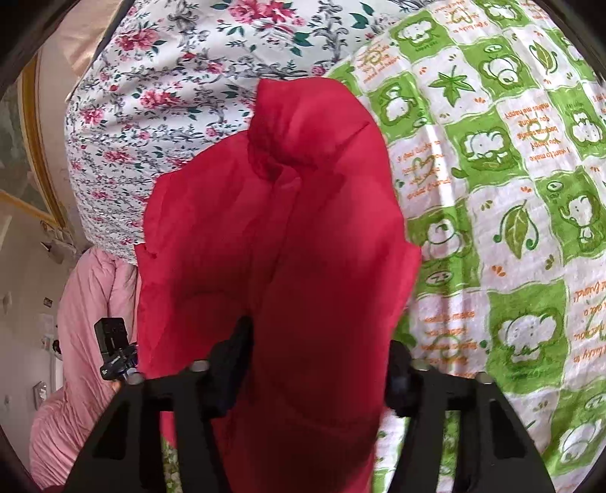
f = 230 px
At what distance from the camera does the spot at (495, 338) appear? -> 0.069 m.
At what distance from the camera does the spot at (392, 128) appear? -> 0.123 m.
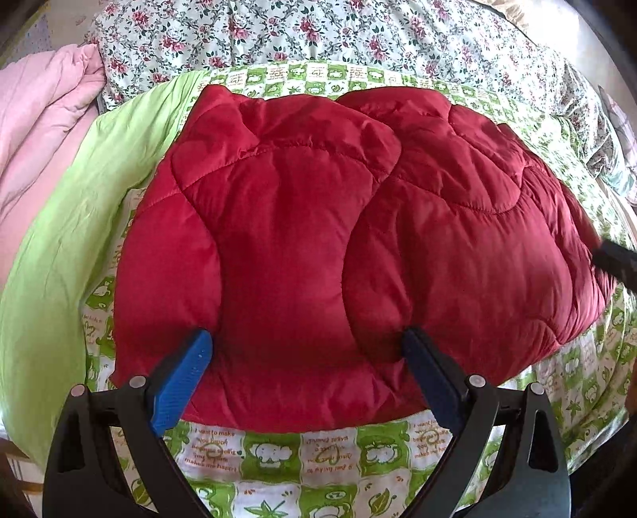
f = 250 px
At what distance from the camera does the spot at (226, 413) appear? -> 0.107 m.
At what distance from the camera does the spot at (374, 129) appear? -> 0.173 m.
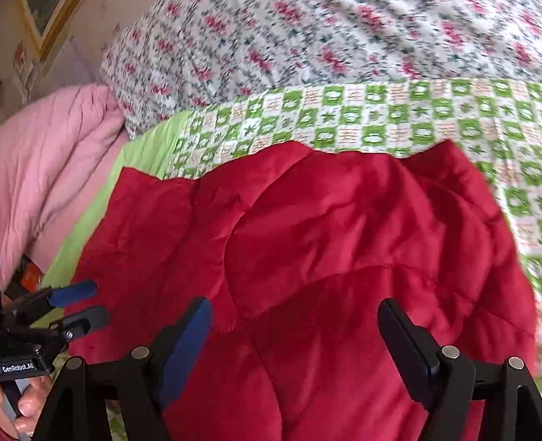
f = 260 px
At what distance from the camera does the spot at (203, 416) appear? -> 0.124 m.
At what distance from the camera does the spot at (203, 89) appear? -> 0.526 m.
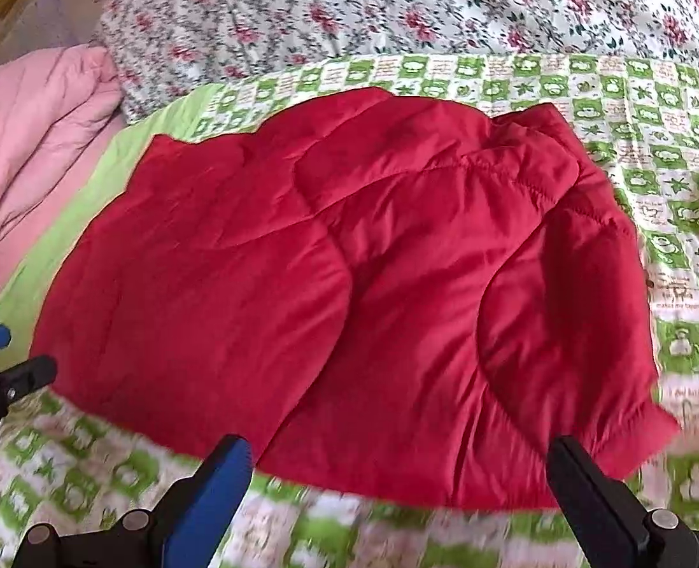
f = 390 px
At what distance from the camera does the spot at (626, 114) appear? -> 0.343 m.
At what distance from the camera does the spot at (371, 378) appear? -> 0.154 m.
